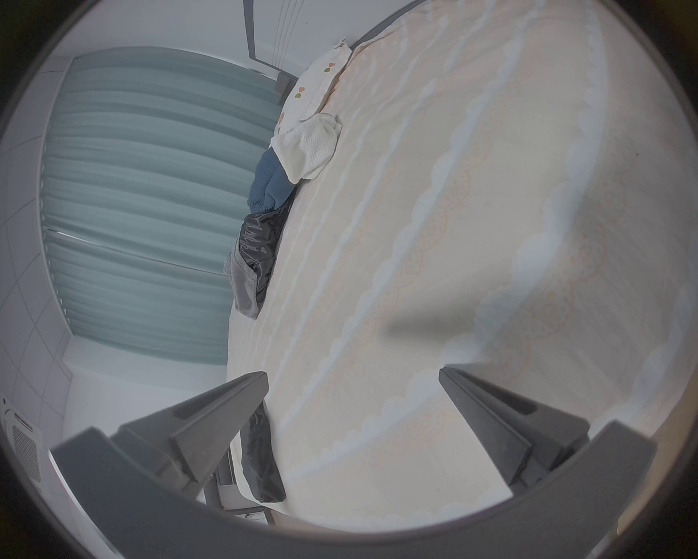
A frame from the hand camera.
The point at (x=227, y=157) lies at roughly 43.5 inches from the camera.
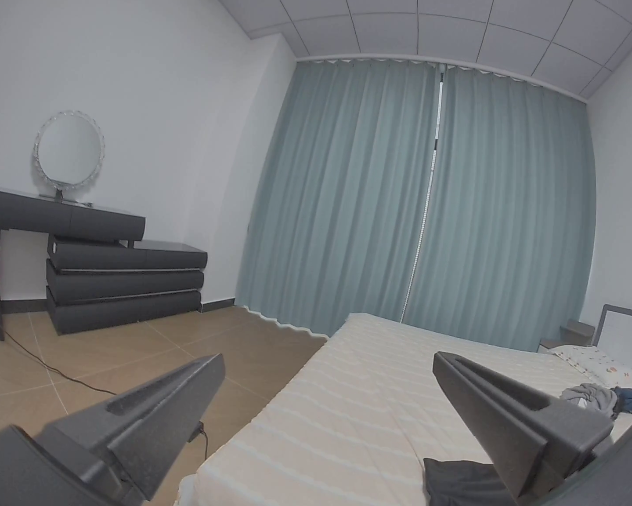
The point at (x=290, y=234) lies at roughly 85.7 inches from the camera.
